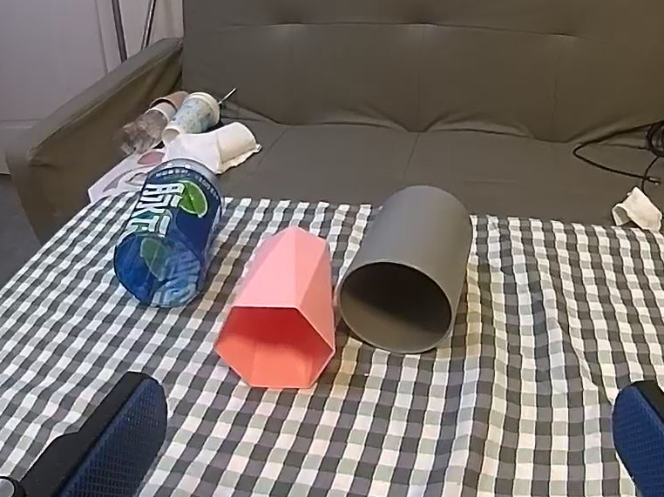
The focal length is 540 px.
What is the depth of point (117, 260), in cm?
33.3
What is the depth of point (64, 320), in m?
0.341
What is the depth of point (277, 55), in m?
1.148
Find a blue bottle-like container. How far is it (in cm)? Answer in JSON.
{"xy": [166, 238], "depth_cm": 32.9}
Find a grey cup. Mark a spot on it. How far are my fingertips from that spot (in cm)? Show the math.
Where the fingertips would meet: pixel (396, 373), depth ≈ 12.9 cm
Grey cup: pixel (384, 305), depth ≈ 35.6 cm
Ahead = object depth - fingertip depth = 35.6 - 12.9 = 22.7 cm
Right of the fingertips ≈ -0.6 cm
Down from the fingertips ≈ 1.7 cm
Straight-line distance = √(ahead² + right² + down²) = √(22.7² + (-0.6)² + 1.7²) = 22.8 cm
